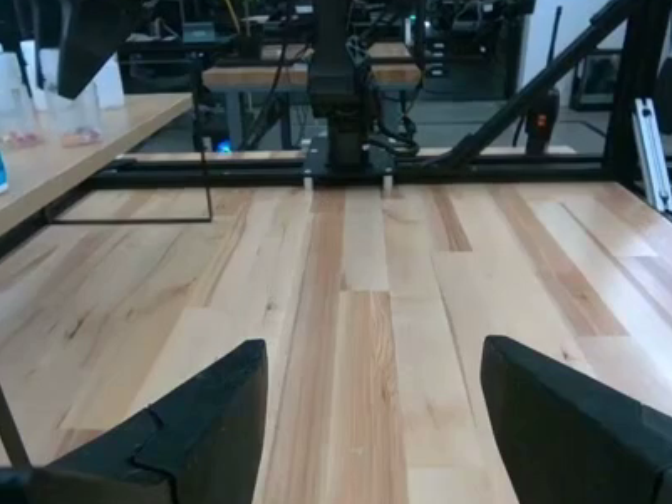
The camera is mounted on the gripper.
the camera and the spot at pixel <543, 205> less than 160 centimeters apart? Format: JSON Answer: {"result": true}
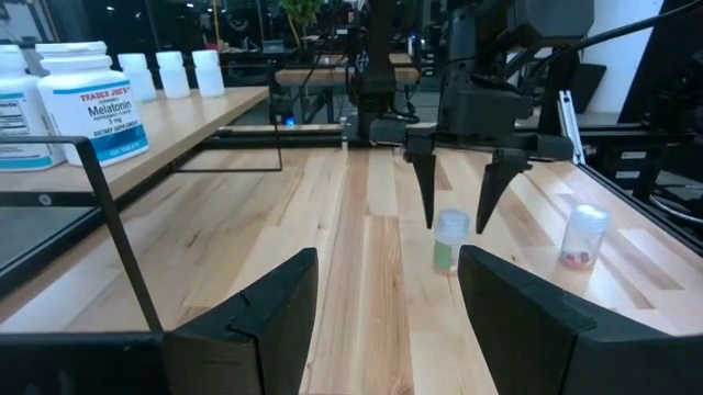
the camera and the spot at pixel <594, 149> less than 200 centimeters apart? Format: JSON Answer: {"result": true}
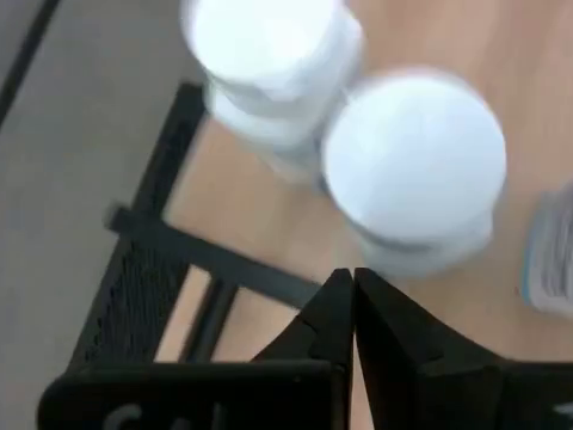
the camera and the spot at pixel <252, 68> less than 13 centimeters apart? Format: JSON Answer: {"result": true}
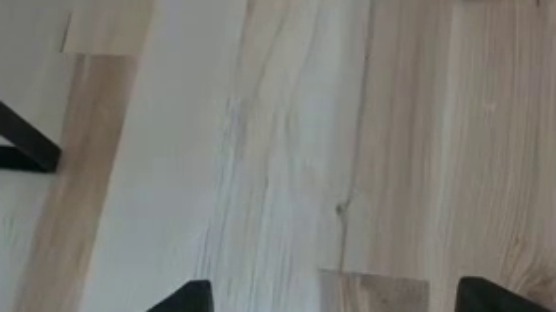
the camera and the spot at pixel <427, 271> less than 9.1 centimeters apart? Format: JSON Answer: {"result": false}
